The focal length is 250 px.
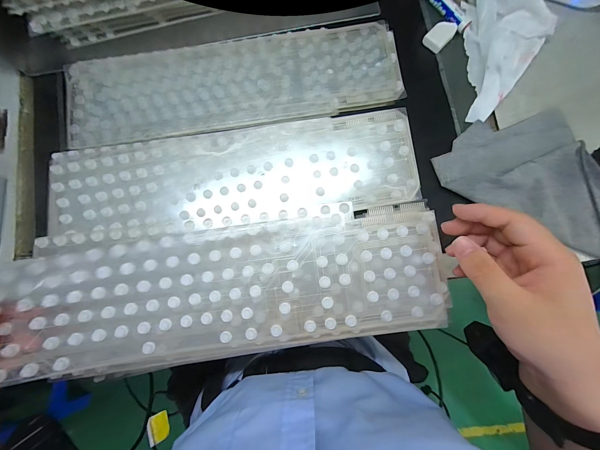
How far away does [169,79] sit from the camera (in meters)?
0.325

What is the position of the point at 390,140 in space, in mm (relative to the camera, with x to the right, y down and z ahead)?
(101, -95, 284)

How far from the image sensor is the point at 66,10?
0.311 m

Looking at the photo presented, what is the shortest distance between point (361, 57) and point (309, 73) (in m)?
0.069

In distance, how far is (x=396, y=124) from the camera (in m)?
0.286

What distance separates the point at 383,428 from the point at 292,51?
41.0 centimetres

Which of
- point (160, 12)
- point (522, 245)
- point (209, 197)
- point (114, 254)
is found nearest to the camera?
point (522, 245)

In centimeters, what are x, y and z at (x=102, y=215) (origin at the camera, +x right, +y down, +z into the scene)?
(-22.2, -1.0, 28.7)

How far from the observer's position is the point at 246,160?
28.8 centimetres

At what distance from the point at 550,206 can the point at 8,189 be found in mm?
649

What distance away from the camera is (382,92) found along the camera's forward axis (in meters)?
0.312

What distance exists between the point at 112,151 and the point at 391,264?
0.337 meters

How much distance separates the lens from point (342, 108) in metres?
0.312

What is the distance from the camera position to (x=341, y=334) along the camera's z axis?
24.6 cm

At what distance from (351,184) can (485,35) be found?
25.9 centimetres

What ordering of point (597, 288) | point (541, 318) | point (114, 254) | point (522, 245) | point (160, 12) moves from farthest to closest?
point (597, 288) → point (160, 12) → point (114, 254) → point (522, 245) → point (541, 318)

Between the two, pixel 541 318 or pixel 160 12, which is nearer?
pixel 541 318

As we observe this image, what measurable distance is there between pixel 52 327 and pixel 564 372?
16.02 inches

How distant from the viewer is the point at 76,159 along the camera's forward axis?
0.986 ft

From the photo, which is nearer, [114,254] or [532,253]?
[532,253]

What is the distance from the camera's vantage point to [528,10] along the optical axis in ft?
1.010

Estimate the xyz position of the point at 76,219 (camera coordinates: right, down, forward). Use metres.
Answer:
(-0.253, -0.006, 0.288)

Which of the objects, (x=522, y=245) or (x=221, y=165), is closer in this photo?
(x=522, y=245)
